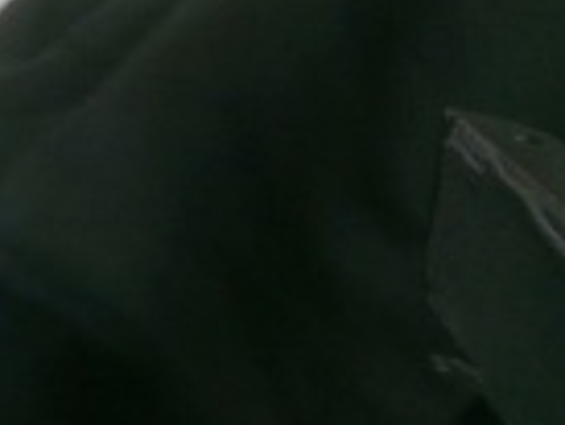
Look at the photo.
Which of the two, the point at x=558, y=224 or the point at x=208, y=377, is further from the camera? the point at x=208, y=377
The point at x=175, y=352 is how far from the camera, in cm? 17.6 cm
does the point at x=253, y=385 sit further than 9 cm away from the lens yes
